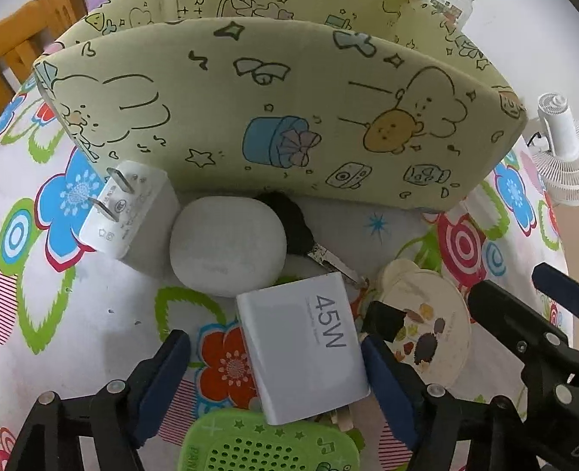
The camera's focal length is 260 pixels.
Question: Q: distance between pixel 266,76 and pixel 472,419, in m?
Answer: Roughly 0.117 m in a straight line.

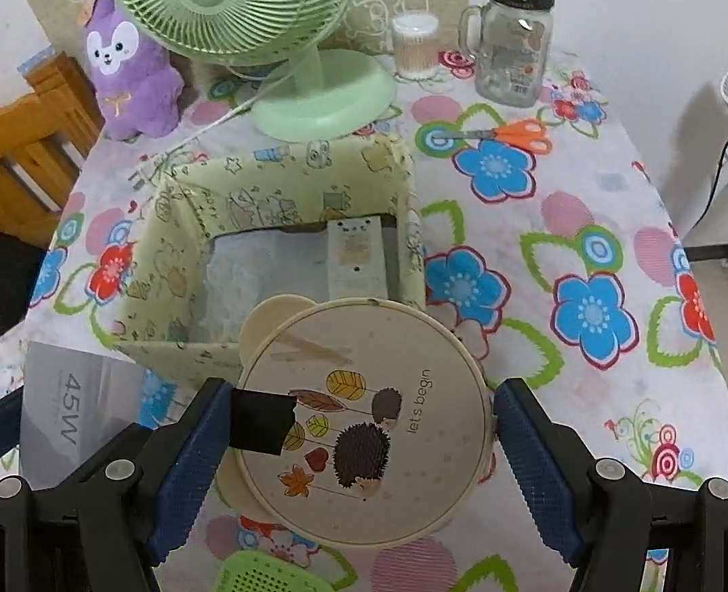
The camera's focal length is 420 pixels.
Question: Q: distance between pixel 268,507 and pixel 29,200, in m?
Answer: Roughly 0.913 m in a straight line.

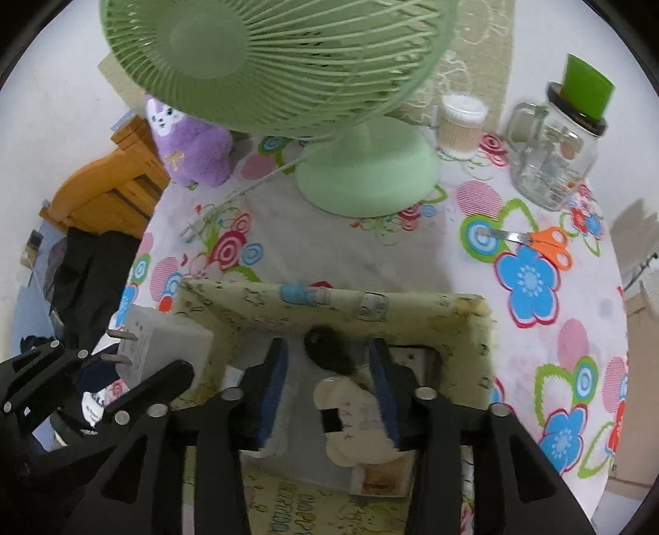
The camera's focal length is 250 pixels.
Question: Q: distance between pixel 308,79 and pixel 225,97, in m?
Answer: Roughly 0.053 m in a straight line.

